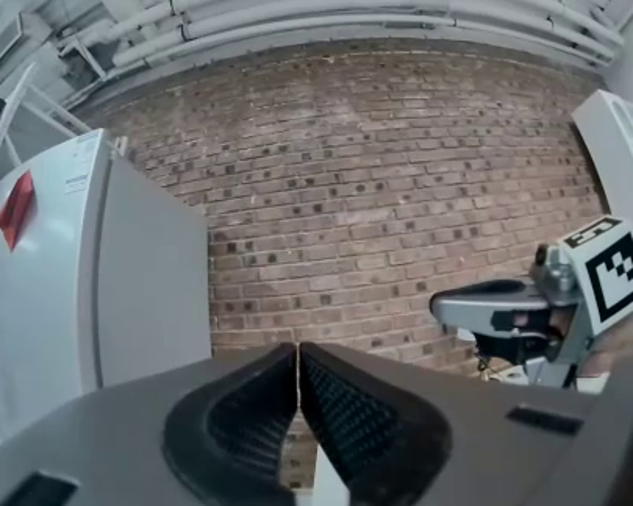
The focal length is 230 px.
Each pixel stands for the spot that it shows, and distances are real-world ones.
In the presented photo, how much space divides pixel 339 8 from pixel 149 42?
1072 millimetres

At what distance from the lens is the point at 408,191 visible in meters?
0.930

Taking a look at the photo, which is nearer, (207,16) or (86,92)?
(207,16)

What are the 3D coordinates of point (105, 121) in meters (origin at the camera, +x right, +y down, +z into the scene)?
(-1.394, -0.849, 1.046)

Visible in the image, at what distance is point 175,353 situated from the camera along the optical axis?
57.2 centimetres

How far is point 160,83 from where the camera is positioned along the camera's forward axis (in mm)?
1068

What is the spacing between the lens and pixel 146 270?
1.590 feet

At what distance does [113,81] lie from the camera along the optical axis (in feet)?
3.503

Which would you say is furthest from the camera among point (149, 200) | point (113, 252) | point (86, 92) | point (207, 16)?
point (86, 92)

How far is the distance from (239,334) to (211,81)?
1.342 metres

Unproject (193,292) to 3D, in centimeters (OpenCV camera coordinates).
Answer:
(-40.1, 13.9, 71.0)

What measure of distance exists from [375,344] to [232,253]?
0.656 m

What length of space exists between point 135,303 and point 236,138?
862 millimetres

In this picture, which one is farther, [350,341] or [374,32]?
[374,32]

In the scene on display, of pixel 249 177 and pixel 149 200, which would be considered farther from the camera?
pixel 249 177

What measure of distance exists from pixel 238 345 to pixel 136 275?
0.524 metres

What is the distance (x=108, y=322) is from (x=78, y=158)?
337 mm

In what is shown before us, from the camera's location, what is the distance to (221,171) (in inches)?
37.87

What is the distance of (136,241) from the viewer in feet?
1.495

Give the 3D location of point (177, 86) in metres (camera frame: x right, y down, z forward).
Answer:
(-0.828, -0.995, 1.054)

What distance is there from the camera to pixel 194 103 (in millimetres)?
1027

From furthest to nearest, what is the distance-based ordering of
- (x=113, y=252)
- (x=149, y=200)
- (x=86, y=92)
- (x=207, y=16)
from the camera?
(x=86, y=92), (x=207, y=16), (x=149, y=200), (x=113, y=252)

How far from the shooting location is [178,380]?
0.067m
